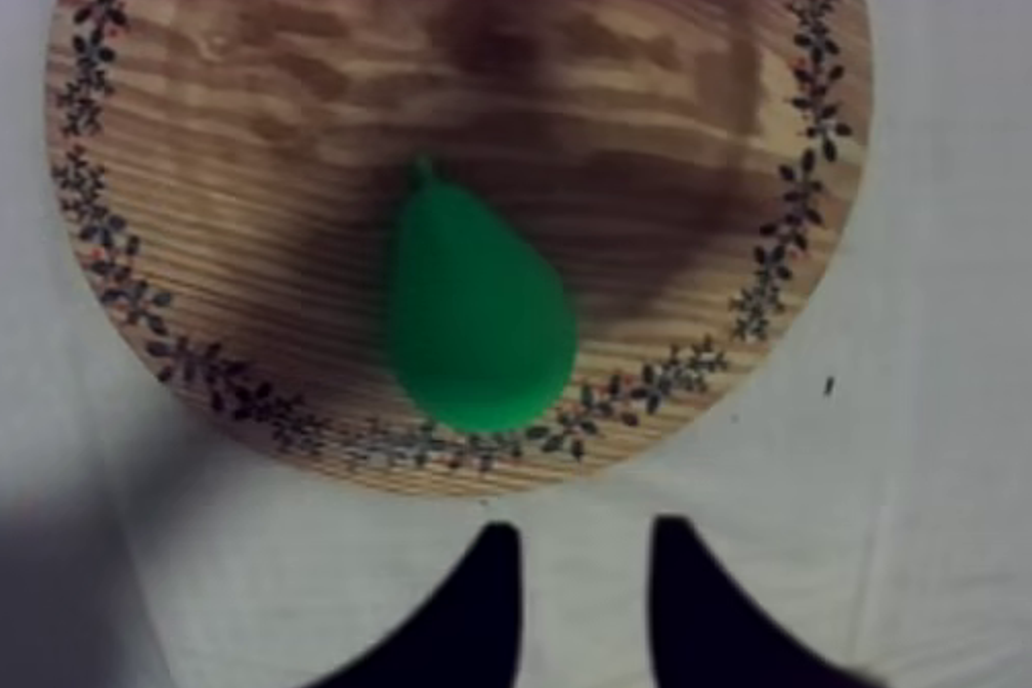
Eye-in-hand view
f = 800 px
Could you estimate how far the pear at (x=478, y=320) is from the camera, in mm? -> The depth is 228 mm.
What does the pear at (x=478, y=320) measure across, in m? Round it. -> It's about 0.07 m across.
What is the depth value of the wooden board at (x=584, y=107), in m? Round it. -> 0.27 m, roughly.
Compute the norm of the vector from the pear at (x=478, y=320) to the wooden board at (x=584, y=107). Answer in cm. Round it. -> Close to 9 cm.
